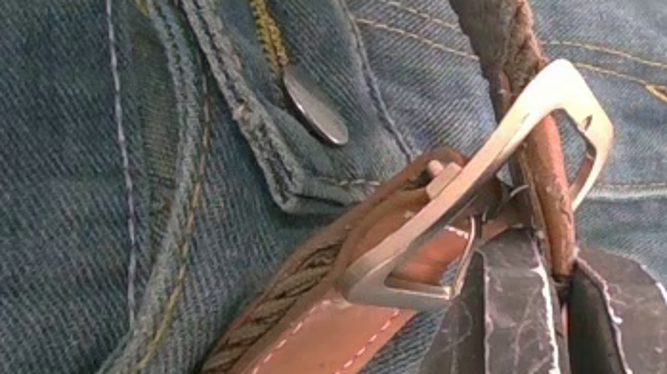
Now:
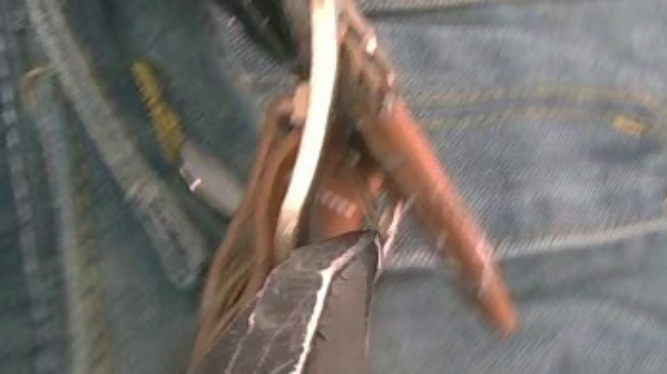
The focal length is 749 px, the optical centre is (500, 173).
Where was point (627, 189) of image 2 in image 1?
[652, 153]
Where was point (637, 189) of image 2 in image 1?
[660, 154]
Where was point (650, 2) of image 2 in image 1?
out of view
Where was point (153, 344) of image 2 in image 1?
[238, 227]
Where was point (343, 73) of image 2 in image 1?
moved
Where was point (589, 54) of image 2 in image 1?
[629, 19]
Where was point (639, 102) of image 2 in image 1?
out of view
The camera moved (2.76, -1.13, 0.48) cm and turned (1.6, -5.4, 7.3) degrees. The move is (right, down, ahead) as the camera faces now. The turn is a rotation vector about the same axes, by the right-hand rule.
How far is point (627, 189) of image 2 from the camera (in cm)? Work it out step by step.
In image 1: (652, 153)
Lens distortion: small
Corrected for the turn = (652, 153) rotated by (-1.6, 5.4, -7.3) degrees = (724, 149)
Parallax in x = 724 - 627 = 97 px
Pixels from centre = 724 - 500 = 224 px
Depth = (focal length * move right - pixels from centre * move ahead) / parallax = (749 * 2.76 - 224 * 0.48) / 97 = (2067.24 - 107.52) / 97 = 1959.72 / 97 = 20.2 cm
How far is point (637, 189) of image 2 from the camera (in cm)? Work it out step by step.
In image 1: (660, 154)
Lens distortion: small
Corrected for the turn = (660, 154) rotated by (-1.6, 5.4, -7.3) degrees = (733, 149)
Parallax in x = 733 - 637 = 96 px
Pixels from centre = 733 - 500 = 233 px
Depth = (focal length * move right - pixels from centre * move ahead) / parallax = (749 * 2.76 - 233 * 0.48) / 96 = (2067.24 - 111.84) / 96 = 1955.4 / 96 = 20.4 cm
